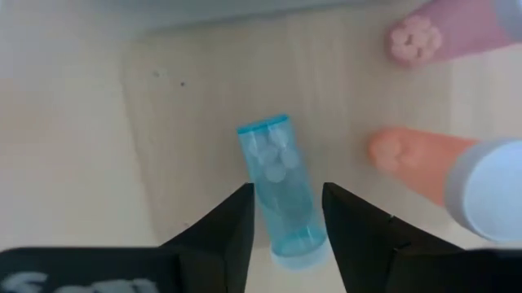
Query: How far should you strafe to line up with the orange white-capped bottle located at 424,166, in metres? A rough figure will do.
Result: Right by 0.04 m.
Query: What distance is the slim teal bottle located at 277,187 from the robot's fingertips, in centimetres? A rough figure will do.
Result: 1 cm.
